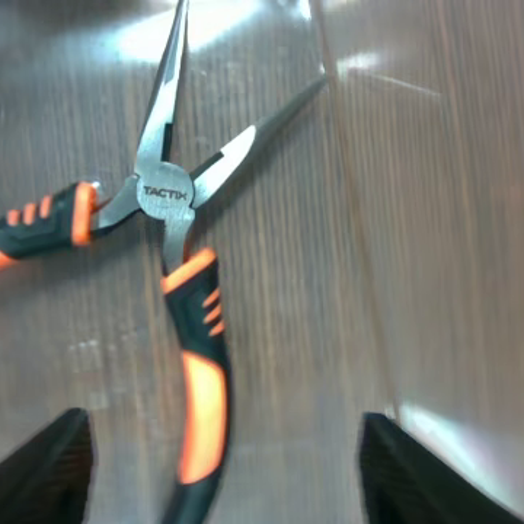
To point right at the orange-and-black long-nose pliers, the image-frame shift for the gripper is up.
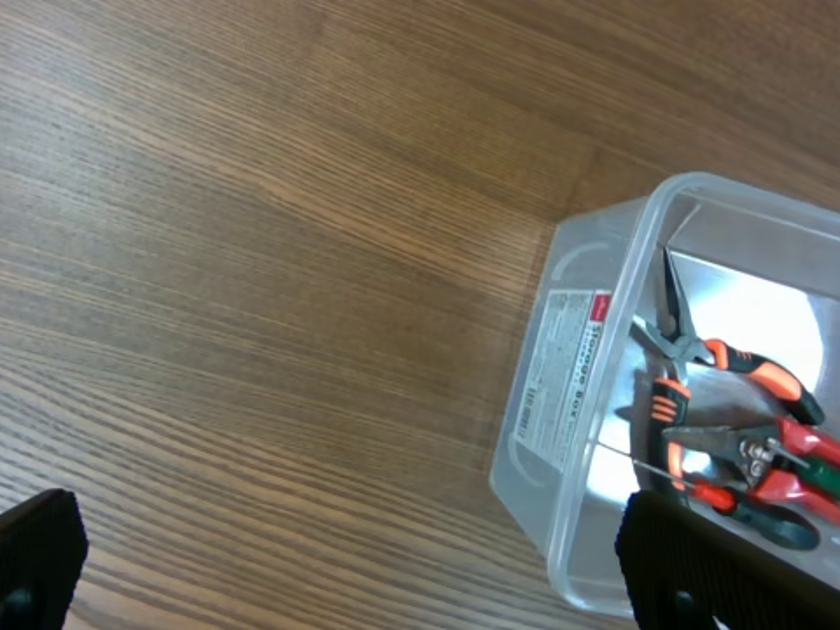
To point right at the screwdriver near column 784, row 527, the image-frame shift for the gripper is down.
